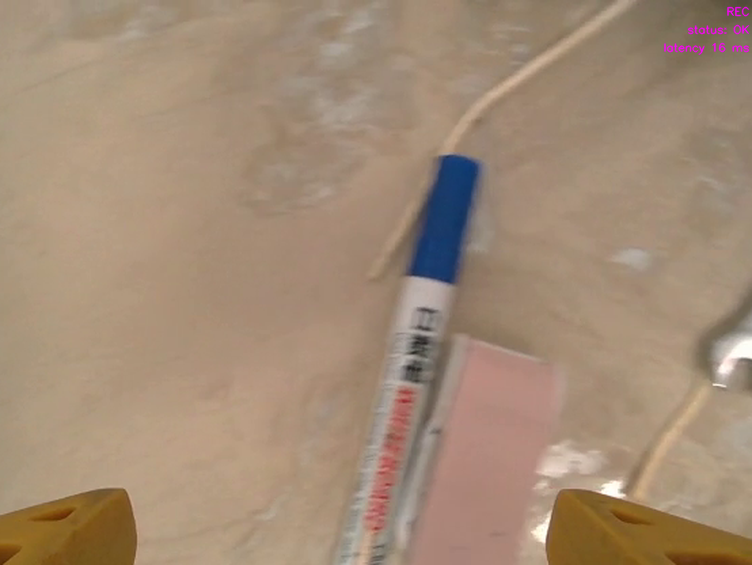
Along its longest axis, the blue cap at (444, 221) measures 34 mm.
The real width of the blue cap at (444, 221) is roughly 12 mm.
